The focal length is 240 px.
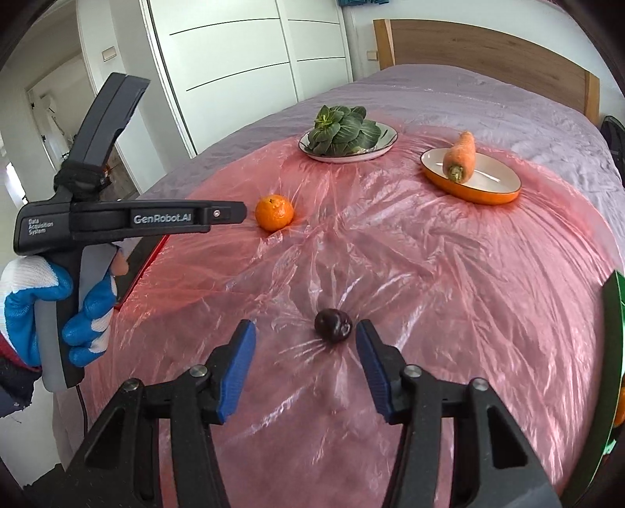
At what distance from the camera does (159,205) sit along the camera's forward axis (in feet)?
0.350

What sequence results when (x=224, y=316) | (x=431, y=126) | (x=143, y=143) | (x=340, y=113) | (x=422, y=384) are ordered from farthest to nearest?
(x=143, y=143), (x=431, y=126), (x=340, y=113), (x=224, y=316), (x=422, y=384)

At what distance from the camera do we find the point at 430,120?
43.9cm

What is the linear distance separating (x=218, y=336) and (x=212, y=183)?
0.827ft

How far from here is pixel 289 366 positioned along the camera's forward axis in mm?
165

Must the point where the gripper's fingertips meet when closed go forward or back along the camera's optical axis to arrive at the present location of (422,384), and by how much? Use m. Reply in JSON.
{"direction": "back", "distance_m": 0.063}

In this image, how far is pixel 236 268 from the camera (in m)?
0.241

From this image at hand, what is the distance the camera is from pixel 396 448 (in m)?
0.107

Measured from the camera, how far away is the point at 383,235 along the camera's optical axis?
23.1 cm

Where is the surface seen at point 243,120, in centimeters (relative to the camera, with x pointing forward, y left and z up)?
(99.3, 29.6, 68.5)

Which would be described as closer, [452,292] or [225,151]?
[452,292]

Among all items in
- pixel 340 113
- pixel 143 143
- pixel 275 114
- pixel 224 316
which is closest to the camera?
pixel 224 316

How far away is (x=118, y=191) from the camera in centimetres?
275.8

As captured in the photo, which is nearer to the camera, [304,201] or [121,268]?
[121,268]

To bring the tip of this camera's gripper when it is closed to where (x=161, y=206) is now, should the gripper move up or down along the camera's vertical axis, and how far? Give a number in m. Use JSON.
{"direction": "up", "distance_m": 0.066}

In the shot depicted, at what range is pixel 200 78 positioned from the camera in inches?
28.58

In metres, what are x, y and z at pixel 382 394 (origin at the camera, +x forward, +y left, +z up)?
(0.074, -0.028, -0.047)

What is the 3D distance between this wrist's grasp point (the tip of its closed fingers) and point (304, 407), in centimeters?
6.2

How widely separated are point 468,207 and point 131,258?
502 mm

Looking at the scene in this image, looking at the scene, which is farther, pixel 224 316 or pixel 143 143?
pixel 143 143

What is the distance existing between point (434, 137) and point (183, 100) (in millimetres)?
928

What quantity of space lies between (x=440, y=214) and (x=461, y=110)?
60.8cm

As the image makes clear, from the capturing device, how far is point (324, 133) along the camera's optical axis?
0.348 meters

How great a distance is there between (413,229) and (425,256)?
0.040 m

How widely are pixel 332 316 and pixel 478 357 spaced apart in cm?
11.6

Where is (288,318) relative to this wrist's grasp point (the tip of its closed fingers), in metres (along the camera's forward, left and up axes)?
(0.064, 0.015, -0.009)

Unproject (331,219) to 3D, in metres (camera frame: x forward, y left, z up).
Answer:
(0.263, -0.030, 0.048)
